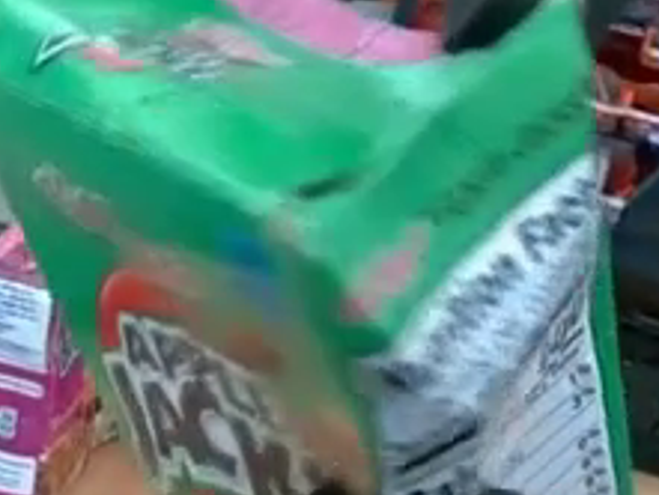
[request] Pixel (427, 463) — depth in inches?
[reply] 3.5
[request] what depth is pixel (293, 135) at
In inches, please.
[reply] 3.5
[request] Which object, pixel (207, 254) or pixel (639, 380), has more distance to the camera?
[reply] pixel (639, 380)
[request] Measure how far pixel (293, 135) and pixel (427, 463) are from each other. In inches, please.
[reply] 1.3
